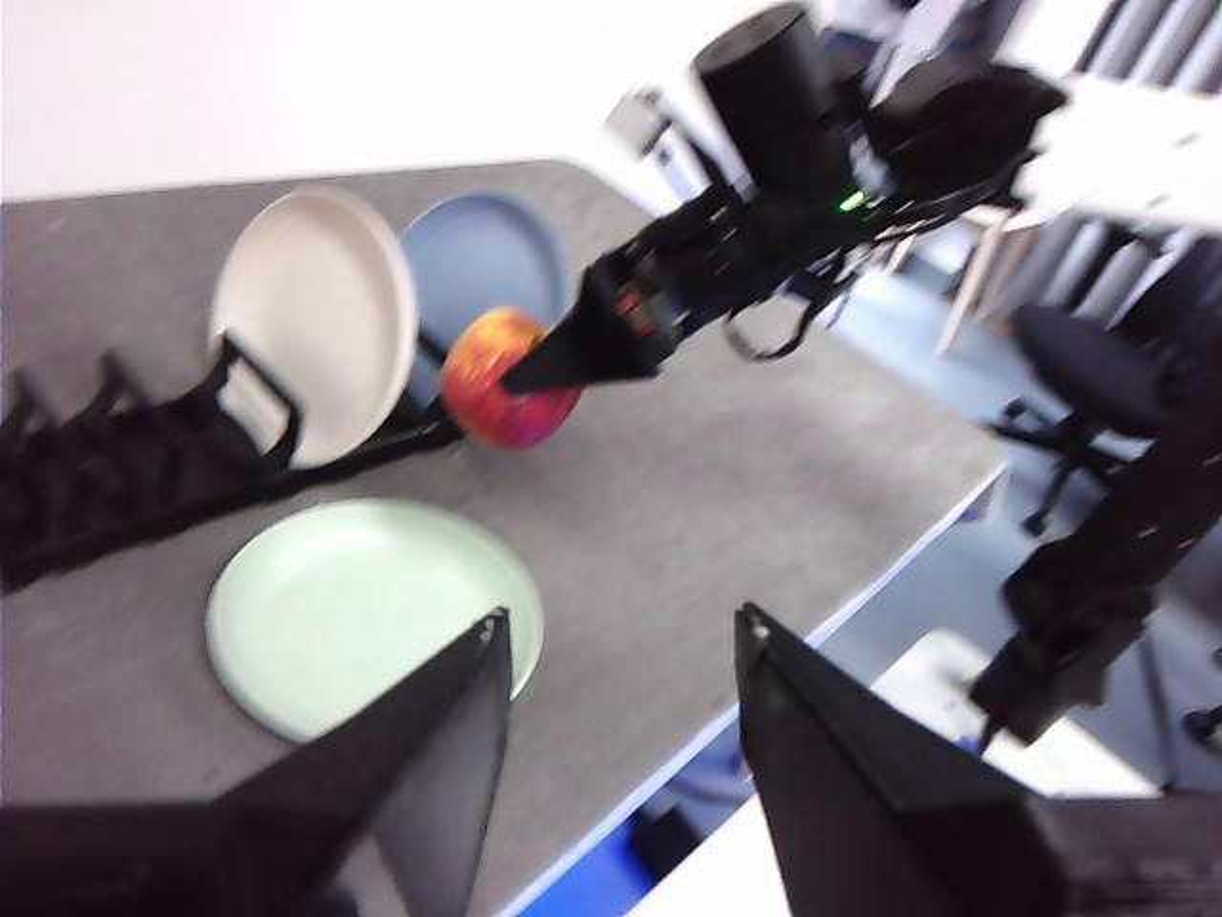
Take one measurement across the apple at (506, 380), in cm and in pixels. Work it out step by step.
Real size: about 8.4 cm
Opposite edges: (461, 335), (555, 429)
Apparent size = sqrt((555 - 461)^2 + (429 - 335)^2) = 133 px
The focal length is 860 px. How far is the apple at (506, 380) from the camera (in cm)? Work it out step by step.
Depth = focal length * real size / apparent size = 860 * 8.4 / 133 = 54.3 cm
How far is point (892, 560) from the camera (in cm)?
79.8
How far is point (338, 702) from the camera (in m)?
0.523
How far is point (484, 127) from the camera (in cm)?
121.8
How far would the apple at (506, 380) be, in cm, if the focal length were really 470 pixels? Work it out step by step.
Depth = focal length * real size / apparent size = 470 * 8.4 / 133 = 29.7 cm
